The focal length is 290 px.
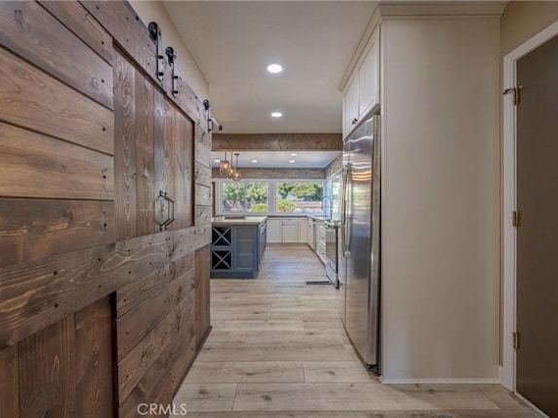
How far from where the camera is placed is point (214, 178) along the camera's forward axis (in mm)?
8671

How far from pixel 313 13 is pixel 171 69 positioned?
3.27 ft

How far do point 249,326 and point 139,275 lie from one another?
1761 millimetres

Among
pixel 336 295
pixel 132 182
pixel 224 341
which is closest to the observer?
pixel 132 182

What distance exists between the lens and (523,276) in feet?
5.75

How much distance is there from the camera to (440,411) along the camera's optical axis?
1676 mm

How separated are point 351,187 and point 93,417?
217cm

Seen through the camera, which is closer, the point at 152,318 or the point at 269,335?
the point at 152,318

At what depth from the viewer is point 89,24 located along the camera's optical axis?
967 mm

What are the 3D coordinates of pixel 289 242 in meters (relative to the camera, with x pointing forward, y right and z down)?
(8.70, 0.31, 1.02)

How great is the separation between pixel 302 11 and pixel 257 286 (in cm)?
343

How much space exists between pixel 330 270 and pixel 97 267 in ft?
12.5

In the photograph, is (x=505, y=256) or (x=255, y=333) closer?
(x=505, y=256)

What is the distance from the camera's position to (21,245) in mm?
713

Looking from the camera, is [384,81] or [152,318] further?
[384,81]

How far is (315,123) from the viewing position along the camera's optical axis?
450cm

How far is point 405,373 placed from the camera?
1920mm

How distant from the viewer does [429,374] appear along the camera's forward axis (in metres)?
1.92

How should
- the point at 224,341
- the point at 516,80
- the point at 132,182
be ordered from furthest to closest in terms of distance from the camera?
the point at 224,341 → the point at 516,80 → the point at 132,182

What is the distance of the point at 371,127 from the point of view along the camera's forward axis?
2.00 metres

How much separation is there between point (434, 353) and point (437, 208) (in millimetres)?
965

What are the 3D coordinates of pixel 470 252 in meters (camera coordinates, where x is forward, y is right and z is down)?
(1.91, 1.27, 0.29)

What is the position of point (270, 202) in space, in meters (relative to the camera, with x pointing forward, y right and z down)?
(8.93, -0.26, -0.20)
